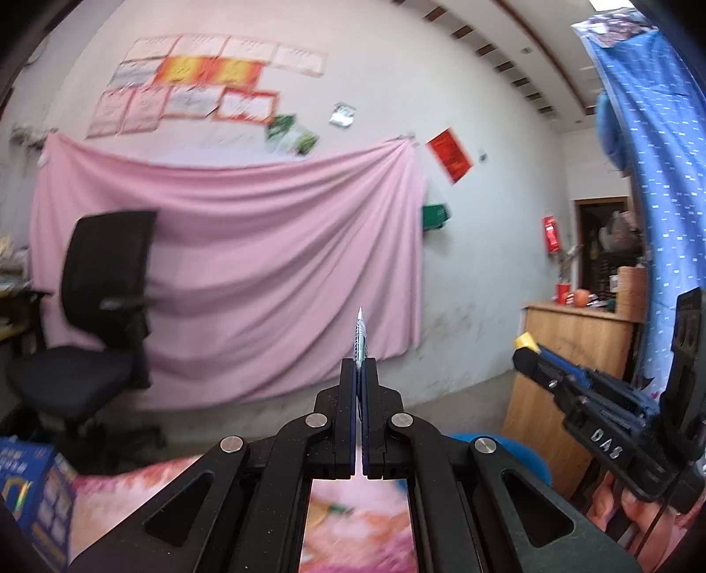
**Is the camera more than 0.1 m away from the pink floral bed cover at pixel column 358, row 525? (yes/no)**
Yes.

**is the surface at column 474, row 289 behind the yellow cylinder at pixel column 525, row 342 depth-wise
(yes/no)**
Yes.

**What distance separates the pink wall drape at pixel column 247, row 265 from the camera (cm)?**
97.3 cm.

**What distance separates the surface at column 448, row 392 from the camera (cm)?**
164.9 cm.

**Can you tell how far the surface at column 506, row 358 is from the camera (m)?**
1.981 m.

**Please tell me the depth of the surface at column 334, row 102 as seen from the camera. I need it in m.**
1.129 m.

